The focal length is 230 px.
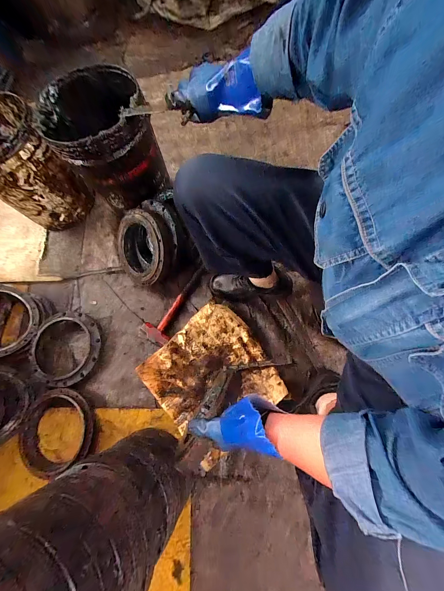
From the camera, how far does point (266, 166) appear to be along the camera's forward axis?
0.38 meters

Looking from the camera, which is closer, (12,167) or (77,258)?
(12,167)

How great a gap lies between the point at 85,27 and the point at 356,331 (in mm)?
1771

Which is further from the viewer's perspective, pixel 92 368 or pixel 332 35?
pixel 92 368

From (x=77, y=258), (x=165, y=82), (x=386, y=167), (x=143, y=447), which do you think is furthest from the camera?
(x=165, y=82)

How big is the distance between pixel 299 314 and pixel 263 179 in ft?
1.57

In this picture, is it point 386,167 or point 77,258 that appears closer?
point 386,167

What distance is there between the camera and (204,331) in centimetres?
71.4

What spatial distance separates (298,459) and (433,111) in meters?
0.40

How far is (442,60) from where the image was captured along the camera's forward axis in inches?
5.90

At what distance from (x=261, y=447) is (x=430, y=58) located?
17.97 inches

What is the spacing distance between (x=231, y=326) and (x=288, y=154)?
0.69 m

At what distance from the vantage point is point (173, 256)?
0.73 metres

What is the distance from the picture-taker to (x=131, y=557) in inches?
13.91

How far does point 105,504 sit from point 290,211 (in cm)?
57.3

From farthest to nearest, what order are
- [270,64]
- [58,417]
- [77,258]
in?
1. [77,258]
2. [58,417]
3. [270,64]

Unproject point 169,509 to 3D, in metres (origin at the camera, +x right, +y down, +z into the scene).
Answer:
(-0.116, 0.469, 0.511)

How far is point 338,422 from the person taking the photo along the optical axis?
0.30m

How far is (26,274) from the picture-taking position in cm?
86.2

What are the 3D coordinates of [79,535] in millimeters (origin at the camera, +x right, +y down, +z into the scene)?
(-193, 324, 314)

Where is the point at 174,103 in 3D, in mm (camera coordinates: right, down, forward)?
(-99, -398, 477)

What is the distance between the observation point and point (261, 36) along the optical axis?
0.35 m

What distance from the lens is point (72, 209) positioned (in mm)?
851
